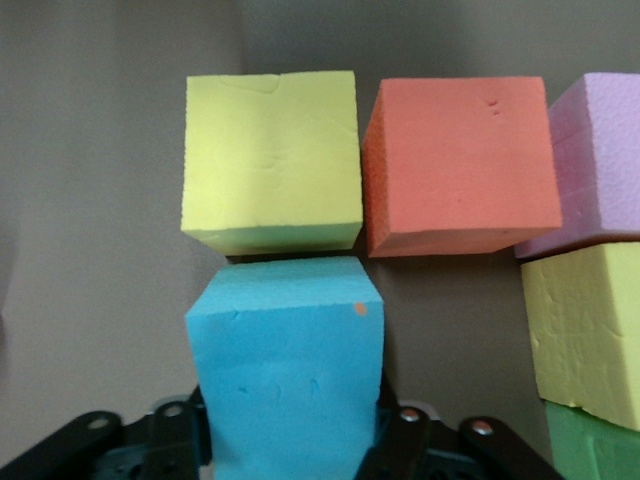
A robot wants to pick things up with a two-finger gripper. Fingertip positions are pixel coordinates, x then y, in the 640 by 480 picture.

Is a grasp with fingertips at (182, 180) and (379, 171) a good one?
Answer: Yes

